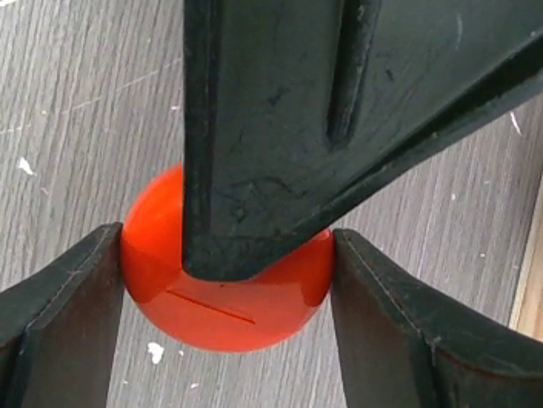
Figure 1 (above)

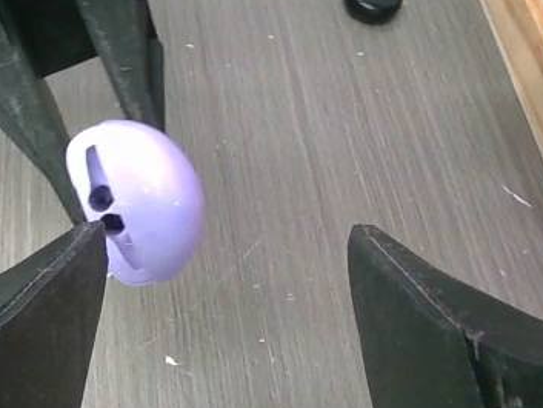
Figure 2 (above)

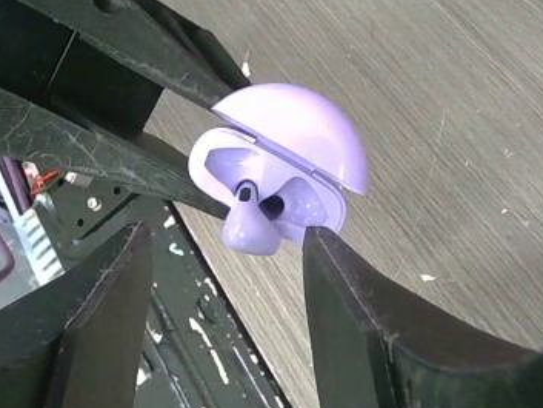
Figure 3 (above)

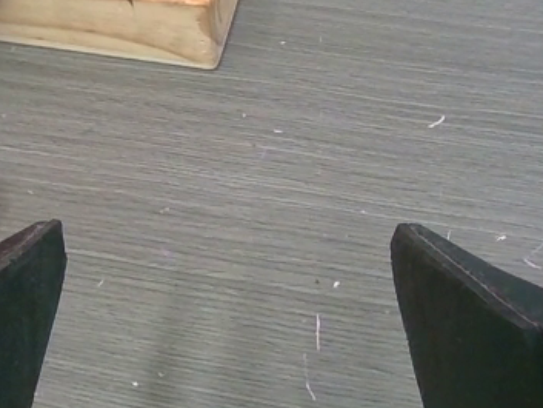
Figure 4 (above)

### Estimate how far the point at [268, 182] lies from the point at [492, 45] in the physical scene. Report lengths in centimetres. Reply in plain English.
From the point at [492, 45] to the point at [268, 182] it is 16.3 centimetres.

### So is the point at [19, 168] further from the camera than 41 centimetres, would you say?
no

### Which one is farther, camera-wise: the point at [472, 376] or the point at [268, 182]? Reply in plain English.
Between the point at [268, 182] and the point at [472, 376], the one that lies farther from the camera is the point at [268, 182].

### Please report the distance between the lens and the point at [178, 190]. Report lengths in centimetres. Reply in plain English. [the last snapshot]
As far as I can tell, the point at [178, 190] is 31.2 centimetres from the camera.

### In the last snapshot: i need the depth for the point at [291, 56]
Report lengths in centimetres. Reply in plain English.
The point at [291, 56] sits 35.4 centimetres from the camera.

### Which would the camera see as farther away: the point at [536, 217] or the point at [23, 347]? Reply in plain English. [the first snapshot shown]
Of the point at [536, 217] and the point at [23, 347], the one with the larger depth is the point at [536, 217].

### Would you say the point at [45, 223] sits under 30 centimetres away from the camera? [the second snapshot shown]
no

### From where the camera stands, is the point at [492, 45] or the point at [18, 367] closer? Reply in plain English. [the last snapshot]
Comparing the point at [492, 45] with the point at [18, 367], the nearer to the camera is the point at [18, 367].

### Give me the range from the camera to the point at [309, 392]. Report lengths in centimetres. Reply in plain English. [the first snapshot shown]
The z-distance from the camera to the point at [309, 392] is 32.8 centimetres.

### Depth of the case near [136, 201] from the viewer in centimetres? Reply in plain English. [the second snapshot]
The z-distance from the camera to the case near [136, 201] is 16.7 centimetres.

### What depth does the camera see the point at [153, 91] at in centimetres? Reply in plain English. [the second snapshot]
The point at [153, 91] is at a depth of 19.1 centimetres.

